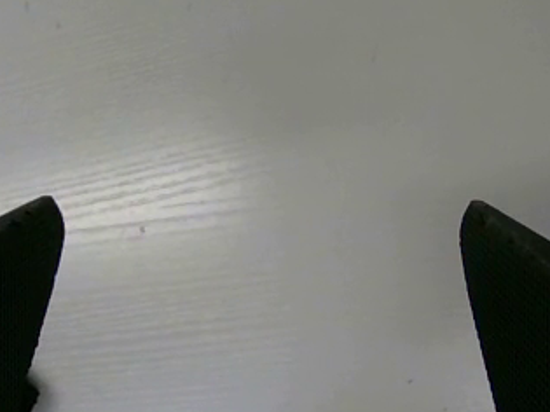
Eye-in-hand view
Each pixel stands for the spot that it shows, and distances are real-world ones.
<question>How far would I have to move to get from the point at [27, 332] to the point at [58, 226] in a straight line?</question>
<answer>1.0 inches</answer>
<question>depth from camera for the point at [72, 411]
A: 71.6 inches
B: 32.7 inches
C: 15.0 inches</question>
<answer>C</answer>
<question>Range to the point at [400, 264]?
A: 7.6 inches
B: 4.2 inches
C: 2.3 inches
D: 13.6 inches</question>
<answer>D</answer>
